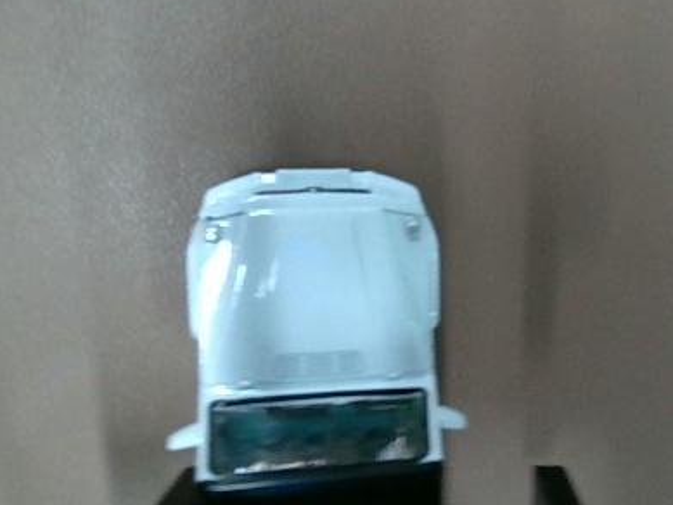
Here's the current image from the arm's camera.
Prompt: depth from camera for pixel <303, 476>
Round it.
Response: 13 cm.

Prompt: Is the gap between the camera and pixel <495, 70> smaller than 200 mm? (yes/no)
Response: Yes.

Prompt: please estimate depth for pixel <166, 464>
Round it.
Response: 16 cm.

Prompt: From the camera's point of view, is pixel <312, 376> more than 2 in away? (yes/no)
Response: Yes.

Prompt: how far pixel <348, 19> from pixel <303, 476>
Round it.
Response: 9 cm.

